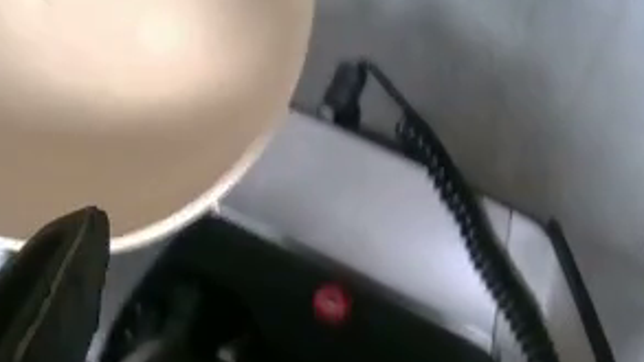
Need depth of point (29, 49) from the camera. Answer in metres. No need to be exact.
0.25 metres
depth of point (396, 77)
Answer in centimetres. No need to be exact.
76 centimetres
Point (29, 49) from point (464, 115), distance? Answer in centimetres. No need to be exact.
56 centimetres
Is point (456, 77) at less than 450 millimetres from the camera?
no
